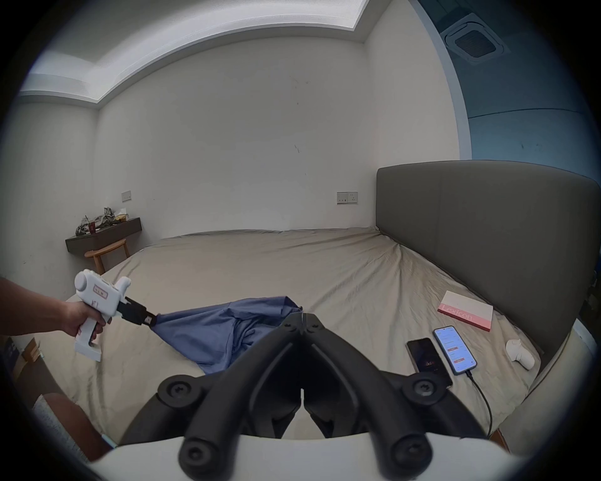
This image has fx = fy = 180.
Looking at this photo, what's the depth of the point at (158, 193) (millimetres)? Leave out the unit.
1268
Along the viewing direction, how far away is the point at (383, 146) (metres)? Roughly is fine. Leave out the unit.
1.18
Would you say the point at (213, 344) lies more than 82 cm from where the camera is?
No
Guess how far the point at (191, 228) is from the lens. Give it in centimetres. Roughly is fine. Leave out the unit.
139
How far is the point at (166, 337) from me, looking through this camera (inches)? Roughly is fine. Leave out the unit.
13
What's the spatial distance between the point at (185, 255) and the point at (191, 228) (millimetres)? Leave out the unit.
525
